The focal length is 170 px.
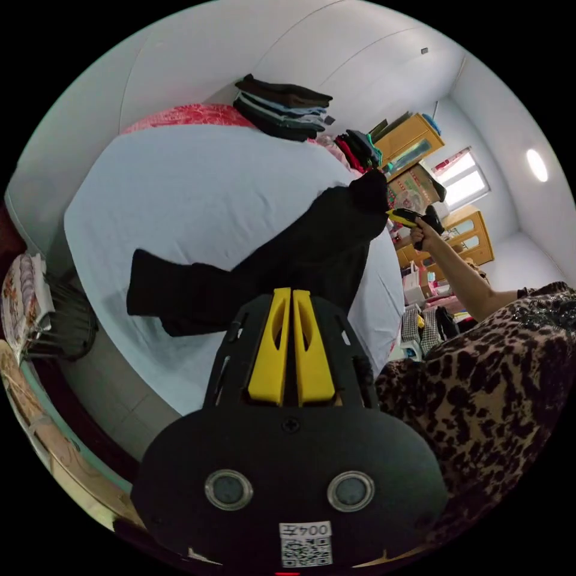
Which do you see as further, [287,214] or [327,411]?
[287,214]

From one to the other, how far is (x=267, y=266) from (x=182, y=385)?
23.0cm

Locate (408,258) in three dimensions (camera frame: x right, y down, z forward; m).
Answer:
(2.087, -0.616, 2.512)

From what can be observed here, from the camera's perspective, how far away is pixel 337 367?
69 mm

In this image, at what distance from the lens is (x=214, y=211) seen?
27.2 cm

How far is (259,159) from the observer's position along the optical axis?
15.56 inches

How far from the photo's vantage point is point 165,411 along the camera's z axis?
15.8cm

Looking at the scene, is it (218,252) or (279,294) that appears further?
(218,252)

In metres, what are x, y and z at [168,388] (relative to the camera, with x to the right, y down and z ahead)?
(-0.158, 0.124, 0.166)

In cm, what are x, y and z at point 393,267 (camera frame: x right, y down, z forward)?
(46.5, -11.7, 67.2)

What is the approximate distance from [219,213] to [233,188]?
0.277 ft

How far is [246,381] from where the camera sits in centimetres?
6.4

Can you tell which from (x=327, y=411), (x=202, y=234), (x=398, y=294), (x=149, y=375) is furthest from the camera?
(x=398, y=294)

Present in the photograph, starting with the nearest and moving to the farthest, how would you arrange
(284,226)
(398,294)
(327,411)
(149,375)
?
(327,411) → (149,375) → (284,226) → (398,294)

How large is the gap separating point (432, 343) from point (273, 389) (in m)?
1.484

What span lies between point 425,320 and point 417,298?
0.874 metres

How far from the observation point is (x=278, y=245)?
1.055ft

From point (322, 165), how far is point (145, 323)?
0.822 meters

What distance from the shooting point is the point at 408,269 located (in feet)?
7.434

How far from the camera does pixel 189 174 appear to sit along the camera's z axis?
26.0 cm

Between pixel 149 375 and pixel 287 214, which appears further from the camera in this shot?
pixel 287 214

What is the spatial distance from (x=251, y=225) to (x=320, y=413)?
32.4 cm

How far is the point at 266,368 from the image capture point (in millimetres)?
69
